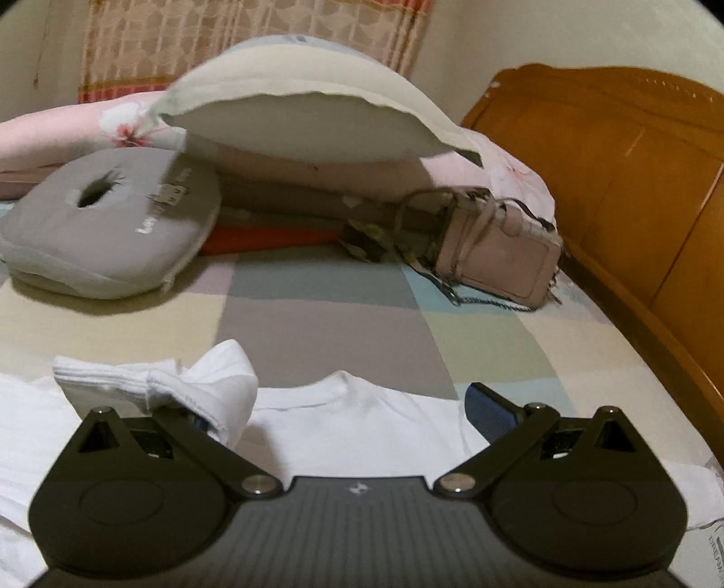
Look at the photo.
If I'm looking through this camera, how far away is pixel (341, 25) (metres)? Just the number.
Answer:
1.536
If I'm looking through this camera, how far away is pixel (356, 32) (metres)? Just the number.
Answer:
1.581
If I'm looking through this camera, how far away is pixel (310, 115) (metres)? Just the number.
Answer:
0.335
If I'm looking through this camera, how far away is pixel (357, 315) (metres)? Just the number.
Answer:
0.383
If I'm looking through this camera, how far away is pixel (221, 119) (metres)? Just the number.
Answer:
0.311
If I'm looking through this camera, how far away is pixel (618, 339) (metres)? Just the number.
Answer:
0.502
